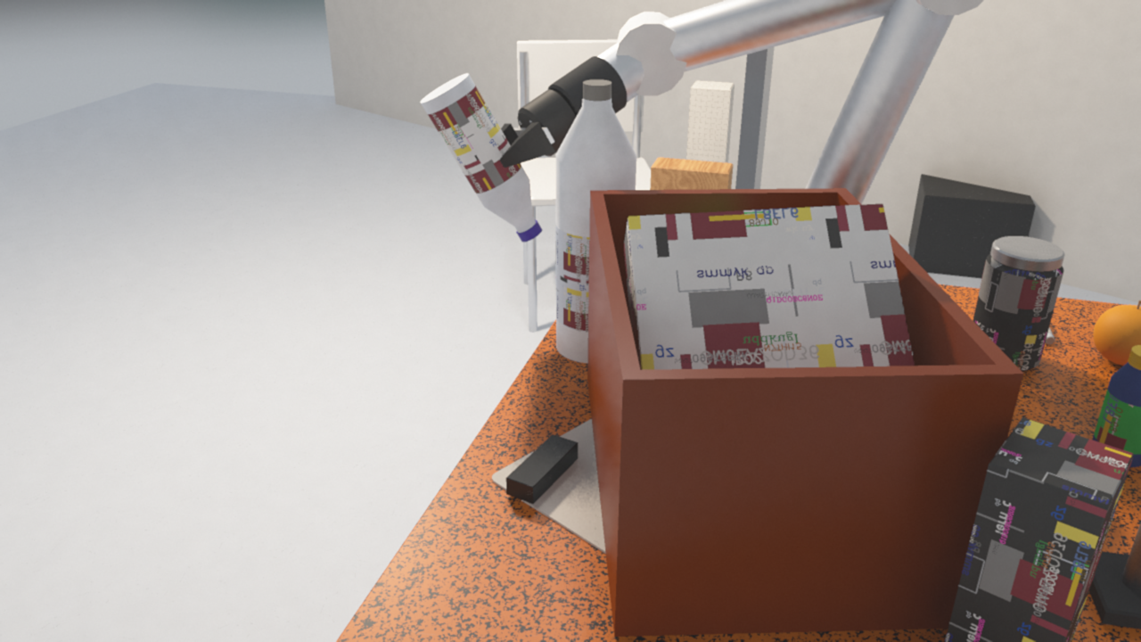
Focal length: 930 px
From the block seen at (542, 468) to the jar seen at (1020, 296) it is 563 mm.
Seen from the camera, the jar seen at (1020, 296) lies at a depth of 1007 mm.
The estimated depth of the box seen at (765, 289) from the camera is 719 mm.
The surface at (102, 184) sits 4365 mm from the camera.
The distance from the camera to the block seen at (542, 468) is 845 mm.
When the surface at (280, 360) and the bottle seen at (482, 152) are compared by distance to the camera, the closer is the bottle seen at (482, 152).
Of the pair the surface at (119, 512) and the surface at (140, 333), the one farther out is the surface at (140, 333).
